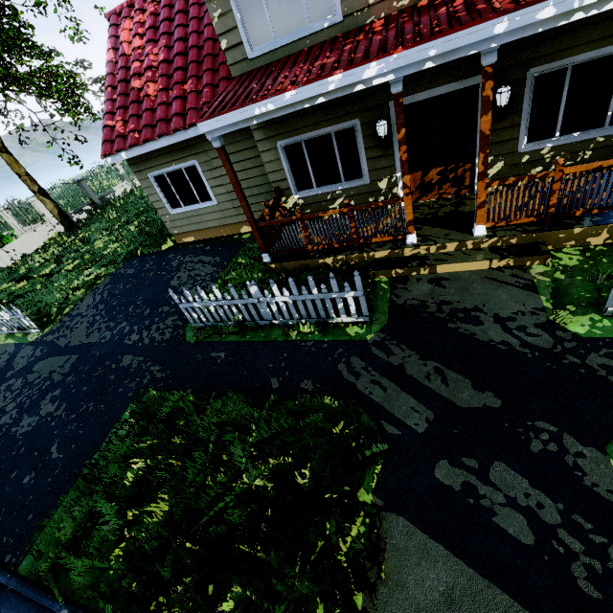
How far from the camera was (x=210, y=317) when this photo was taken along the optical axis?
657cm

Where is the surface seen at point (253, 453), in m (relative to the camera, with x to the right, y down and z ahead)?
(-0.74, 2.05, 4.27)

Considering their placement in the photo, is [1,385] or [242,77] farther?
[1,385]

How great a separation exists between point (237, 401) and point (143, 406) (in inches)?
69.2

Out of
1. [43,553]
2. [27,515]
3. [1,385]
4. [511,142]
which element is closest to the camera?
[43,553]

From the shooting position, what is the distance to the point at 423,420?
12.7 ft

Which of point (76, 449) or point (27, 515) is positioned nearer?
point (27, 515)

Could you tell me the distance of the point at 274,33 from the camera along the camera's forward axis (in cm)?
600

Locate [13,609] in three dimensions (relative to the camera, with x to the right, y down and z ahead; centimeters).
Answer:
(-358, 371, 375)

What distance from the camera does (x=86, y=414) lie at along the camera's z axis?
19.3 ft

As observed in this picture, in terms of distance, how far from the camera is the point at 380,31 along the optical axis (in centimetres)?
498

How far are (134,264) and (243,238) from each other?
4358 millimetres

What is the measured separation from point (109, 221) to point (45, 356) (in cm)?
1126

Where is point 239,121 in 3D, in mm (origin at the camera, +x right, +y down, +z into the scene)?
(-1156, -3219, 5324)

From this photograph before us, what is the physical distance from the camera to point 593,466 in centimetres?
305

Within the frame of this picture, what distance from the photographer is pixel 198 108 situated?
7902 millimetres

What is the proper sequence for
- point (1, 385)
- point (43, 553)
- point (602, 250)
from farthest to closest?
point (1, 385), point (602, 250), point (43, 553)

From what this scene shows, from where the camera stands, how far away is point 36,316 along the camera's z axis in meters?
9.66

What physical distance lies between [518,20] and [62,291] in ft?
43.5

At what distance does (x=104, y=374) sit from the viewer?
6.64 metres

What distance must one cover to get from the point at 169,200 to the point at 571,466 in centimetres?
1158

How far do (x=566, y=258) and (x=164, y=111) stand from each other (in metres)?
9.87

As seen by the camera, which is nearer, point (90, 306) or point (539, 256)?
point (539, 256)
